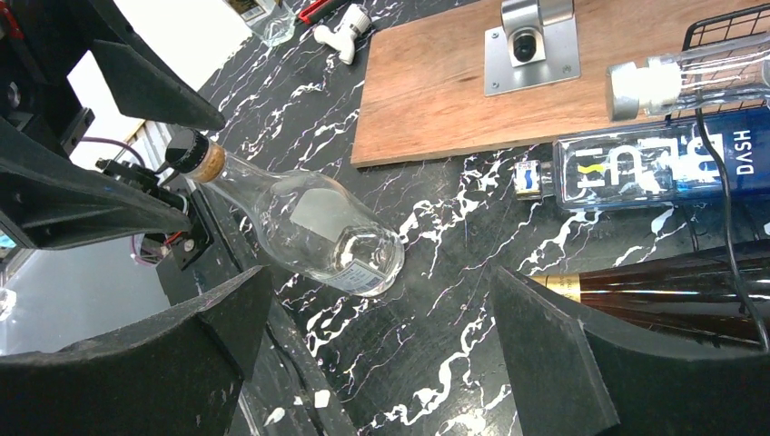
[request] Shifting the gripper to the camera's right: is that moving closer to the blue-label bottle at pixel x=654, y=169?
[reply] yes
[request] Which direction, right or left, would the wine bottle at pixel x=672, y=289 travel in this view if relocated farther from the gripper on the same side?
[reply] right
